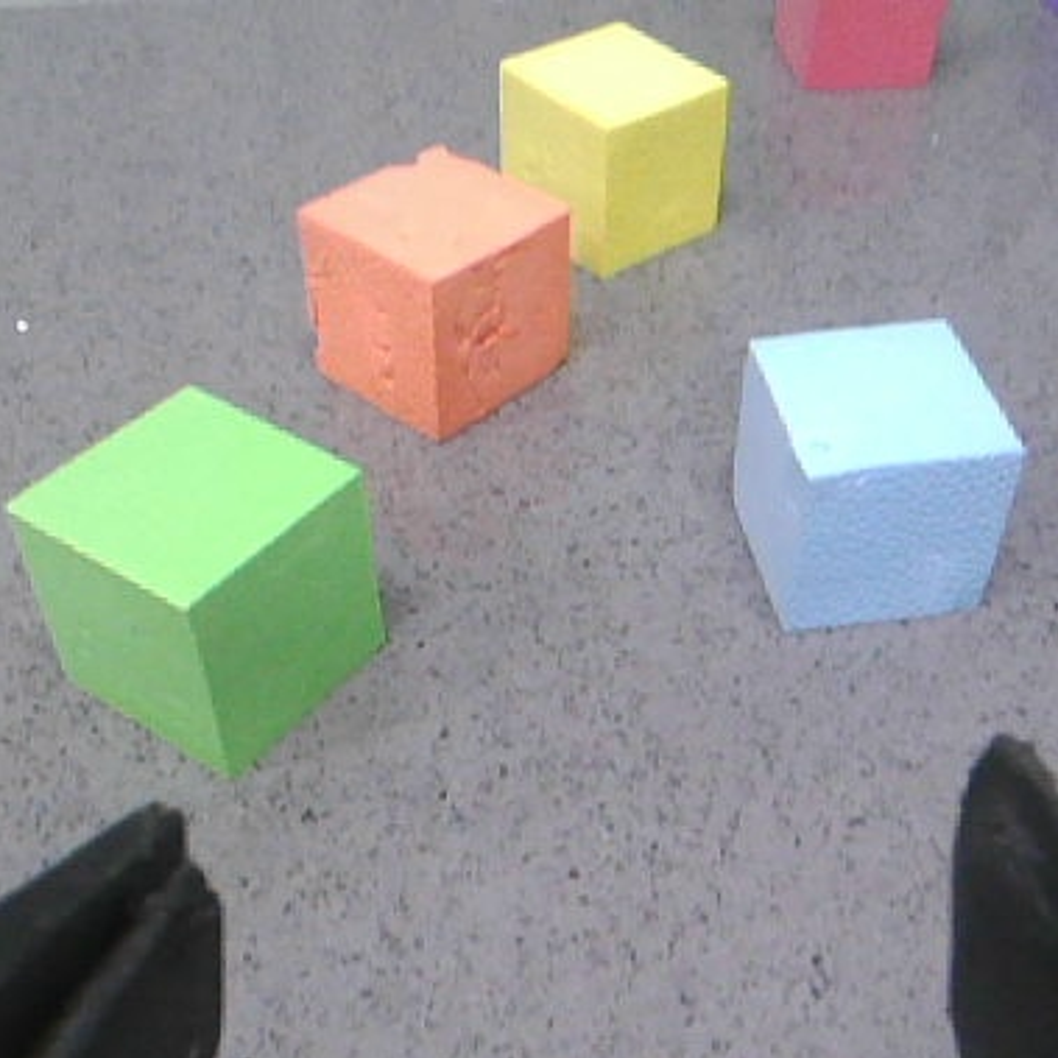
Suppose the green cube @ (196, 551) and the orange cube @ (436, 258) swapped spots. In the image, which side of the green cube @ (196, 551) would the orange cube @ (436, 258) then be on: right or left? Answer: left
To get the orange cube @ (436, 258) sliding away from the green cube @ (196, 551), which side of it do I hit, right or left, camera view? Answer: left
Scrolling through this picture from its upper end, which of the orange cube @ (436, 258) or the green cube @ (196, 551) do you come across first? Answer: the orange cube
